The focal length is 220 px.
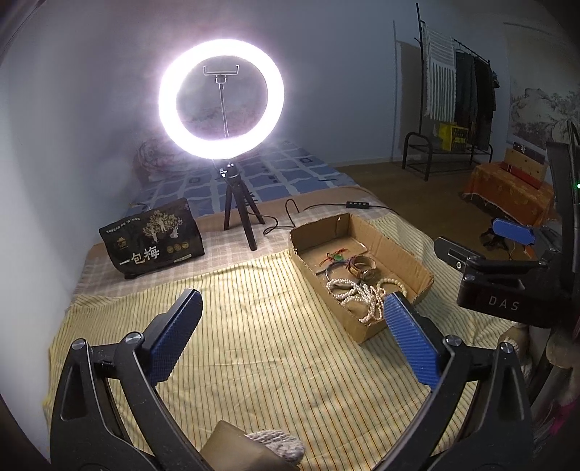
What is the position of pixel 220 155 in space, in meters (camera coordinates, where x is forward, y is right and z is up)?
(0.445, -0.150, 0.156)

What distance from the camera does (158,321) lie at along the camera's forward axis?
0.08 meters

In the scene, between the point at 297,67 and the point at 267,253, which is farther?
the point at 297,67

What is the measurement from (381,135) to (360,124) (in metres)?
0.28

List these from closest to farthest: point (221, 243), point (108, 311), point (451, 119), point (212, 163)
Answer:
point (108, 311) < point (221, 243) < point (212, 163) < point (451, 119)

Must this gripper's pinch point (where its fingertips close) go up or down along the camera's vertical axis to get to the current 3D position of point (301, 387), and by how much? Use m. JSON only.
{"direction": "down", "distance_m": 0.187}

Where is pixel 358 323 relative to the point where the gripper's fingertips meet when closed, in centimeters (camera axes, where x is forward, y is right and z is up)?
(14.8, 9.3, -9.5)

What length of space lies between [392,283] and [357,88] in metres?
1.89

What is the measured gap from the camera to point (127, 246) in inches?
16.44

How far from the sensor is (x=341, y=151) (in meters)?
1.96

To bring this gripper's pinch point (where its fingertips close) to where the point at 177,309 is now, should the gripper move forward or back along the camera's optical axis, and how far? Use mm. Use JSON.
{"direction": "back", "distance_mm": 45}

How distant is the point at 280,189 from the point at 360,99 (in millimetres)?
1498

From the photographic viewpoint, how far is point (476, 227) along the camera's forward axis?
1.07 metres

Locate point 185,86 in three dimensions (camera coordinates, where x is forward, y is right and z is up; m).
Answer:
(0.336, -0.206, 0.279)

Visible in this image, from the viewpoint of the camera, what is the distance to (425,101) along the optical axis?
1476 millimetres

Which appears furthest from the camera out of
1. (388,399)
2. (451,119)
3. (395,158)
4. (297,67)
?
(395,158)

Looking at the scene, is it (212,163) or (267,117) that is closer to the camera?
(267,117)

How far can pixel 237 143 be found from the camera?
44.5 cm

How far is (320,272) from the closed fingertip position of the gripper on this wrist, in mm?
316

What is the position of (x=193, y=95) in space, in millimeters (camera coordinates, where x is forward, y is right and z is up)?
(355, -192, 264)

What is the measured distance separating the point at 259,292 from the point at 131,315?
28.1 cm

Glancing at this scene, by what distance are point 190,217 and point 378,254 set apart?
421 millimetres

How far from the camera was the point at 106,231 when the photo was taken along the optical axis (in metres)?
0.38

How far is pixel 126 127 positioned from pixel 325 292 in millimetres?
1261

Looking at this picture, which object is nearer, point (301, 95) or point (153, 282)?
point (153, 282)

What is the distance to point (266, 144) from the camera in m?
1.56

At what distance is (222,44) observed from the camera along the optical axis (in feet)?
1.01
